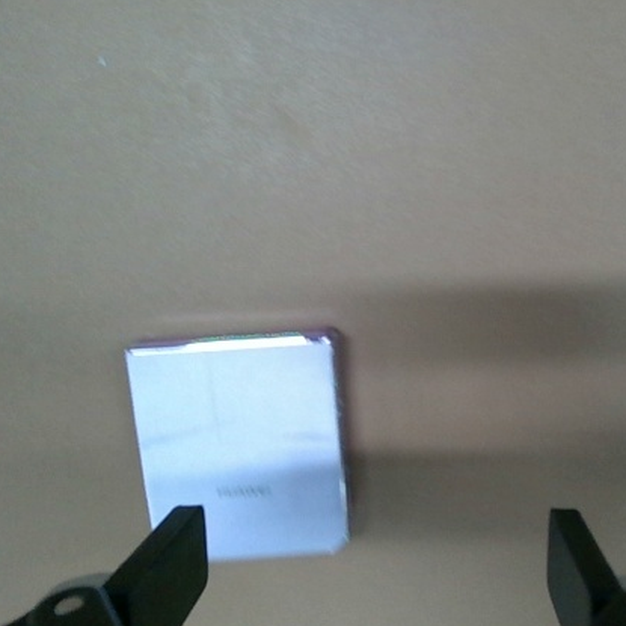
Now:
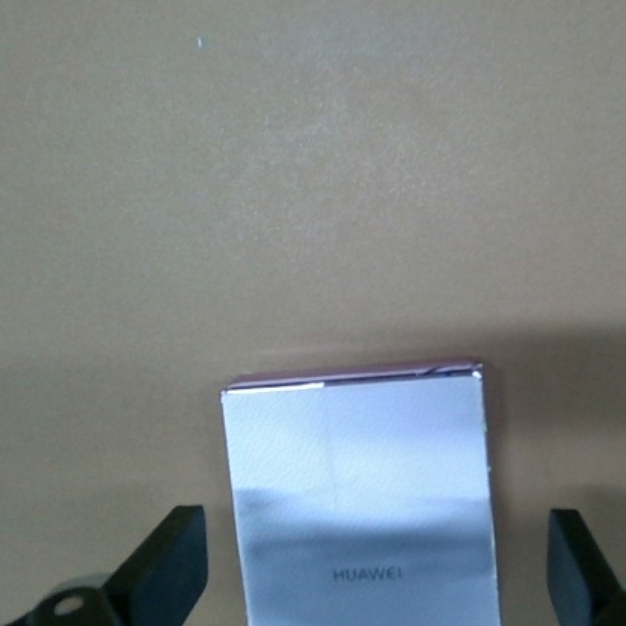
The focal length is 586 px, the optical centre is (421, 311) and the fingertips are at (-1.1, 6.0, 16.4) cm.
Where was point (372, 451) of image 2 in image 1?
[246, 399]
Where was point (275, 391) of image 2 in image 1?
[170, 353]
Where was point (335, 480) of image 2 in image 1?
[218, 421]
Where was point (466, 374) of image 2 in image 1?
[320, 342]
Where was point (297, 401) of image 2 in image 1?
[188, 361]
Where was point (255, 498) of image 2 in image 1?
[155, 435]
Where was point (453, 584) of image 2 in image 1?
[310, 498]
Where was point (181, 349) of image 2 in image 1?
[94, 314]
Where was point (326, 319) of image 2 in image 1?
[214, 293]
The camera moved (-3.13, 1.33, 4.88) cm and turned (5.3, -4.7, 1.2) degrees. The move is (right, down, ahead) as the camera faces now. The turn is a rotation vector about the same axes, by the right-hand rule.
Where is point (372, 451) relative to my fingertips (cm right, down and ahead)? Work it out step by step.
In image 1: (246, 399)
Lens distortion: small
Corrected for the turn = (246, 399) rotated by (-5.3, 4.7, -1.2) degrees = (297, 456)
Parallax in x = 297 - 372 = -75 px
Pixels from centre = 297 - 421 = -124 px
Depth = (focal length × move right - pixels from centre × move ahead) / parallax = (586 × (-3.13) - (-124) × 4.88) / (-75) = (-1834.18 - (-605.12)) / (-75) = -1229.06 / (-75) = 16.4 cm
Right of the camera = (x - centre x) × depth / focal length = (372 - 421) × 16.4 / 586 = -1.4 cm
Down from the camera = (y - centre y) × depth / focal length = (451 - 311) × 16.4 / 586 = 3.9 cm
Offset = (right, down, depth) - fingertips = (-1.4, 3.9, 16.4) - (-1.1, 6.0, 16.4) = (-0.3, -2.1, 0.0) cm
Would closing now pinch that exact spot? no
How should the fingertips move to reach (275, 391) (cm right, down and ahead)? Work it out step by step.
In image 1: (170, 353)
Lens distortion: small
Corrected for the turn = (170, 353) rotated by (-5.3, 4.7, -1.2) degrees = (224, 411)
Parallax in x = 224 - 275 = -51 px
Pixels from centre = 224 - 421 = -197 px
Depth = (focal length × move right - pixels from centre × move ahead) / parallax = (586 × (-3.13) - (-197) × 4.88) / (-51) = (-1834.18 - (-961.36)) / (-51) = -872.82 / (-51) = 17.1 cm
Right of the camera = (x - centre x) × depth / focal length = (275 - 421) × 17.1 / 586 = -4.3 cm
Down from the camera = (y - centre y) × depth / focal length = (391 - 311) × 17.1 / 586 = 2.3 cm
Offset = (right, down, depth) - fingertips = (-4.3, 2.3, 17.1) - (-1.1, 6.0, 16.4) = (-3.2, -3.7, 0.7) cm
Would closing now pinch that exact spot? no
